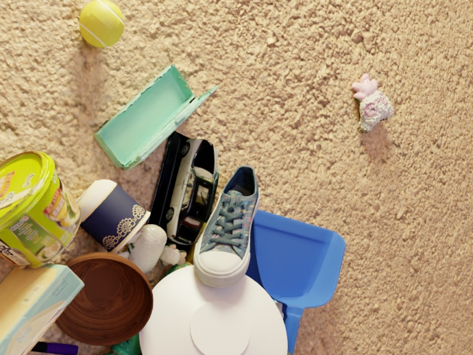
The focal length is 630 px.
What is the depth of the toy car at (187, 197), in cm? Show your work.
Opposite edges: (199, 139), (173, 243)
True size ≈ 17.1 cm
Apparent size = sqrt((199 - 173)^2 + (243 - 139)^2) = 107 px
Distance from the camera = focal length * true size / apparent size = 630 * 17.1 / 107 = 100.7 cm
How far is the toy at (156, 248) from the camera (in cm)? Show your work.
Opposite edges: (143, 225), (184, 262)
True size ≈ 8.4 cm
Apparent size = sqrt((184 - 143)^2 + (262 - 225)^2) = 55 px
Distance from the camera = focal length * true size / apparent size = 630 * 8.4 / 55 = 96.2 cm
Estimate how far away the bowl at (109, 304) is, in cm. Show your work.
Opposite edges: (58, 317), (150, 317)
True size ≈ 13.3 cm
Apparent size = 150 - 58 = 92 px
Distance from the camera = focal length * true size / apparent size = 630 * 13.3 / 92 = 91.1 cm
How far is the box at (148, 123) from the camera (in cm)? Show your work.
Opposite edges: (128, 169), (216, 86)
True size ≈ 18.3 cm
Apparent size = sqrt((216 - 128)^2 + (169 - 86)^2) = 121 px
Distance from the camera = focal length * true size / apparent size = 630 * 18.3 / 121 = 95.3 cm
